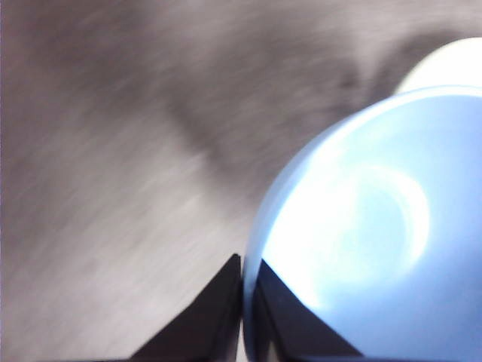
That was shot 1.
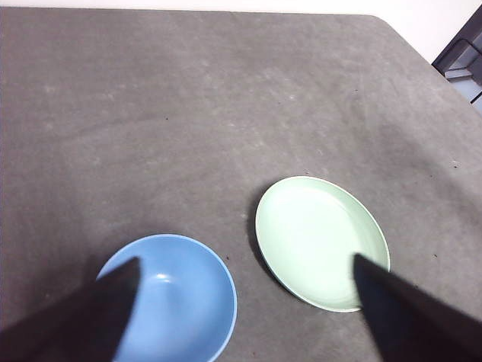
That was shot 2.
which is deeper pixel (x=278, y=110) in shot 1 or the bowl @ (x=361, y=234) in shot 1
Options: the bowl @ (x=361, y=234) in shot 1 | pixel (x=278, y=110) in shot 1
pixel (x=278, y=110) in shot 1
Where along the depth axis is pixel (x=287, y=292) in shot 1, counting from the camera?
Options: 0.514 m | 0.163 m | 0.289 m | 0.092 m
0.092 m
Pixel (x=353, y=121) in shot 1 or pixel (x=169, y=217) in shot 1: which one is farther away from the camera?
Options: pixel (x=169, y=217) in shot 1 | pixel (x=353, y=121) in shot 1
pixel (x=169, y=217) in shot 1
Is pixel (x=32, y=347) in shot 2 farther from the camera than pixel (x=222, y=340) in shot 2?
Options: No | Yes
No
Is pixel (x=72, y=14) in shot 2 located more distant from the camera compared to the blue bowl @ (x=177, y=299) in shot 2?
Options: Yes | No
Yes
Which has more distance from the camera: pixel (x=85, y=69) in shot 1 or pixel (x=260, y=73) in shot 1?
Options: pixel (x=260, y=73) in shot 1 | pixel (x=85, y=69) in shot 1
pixel (x=260, y=73) in shot 1
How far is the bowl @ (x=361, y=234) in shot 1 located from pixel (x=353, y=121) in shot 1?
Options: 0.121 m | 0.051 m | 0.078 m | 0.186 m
0.078 m
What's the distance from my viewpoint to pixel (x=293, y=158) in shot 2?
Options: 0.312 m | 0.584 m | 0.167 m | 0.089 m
0.584 m
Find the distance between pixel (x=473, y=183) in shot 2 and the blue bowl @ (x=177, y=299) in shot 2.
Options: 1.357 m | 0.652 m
0.652 m
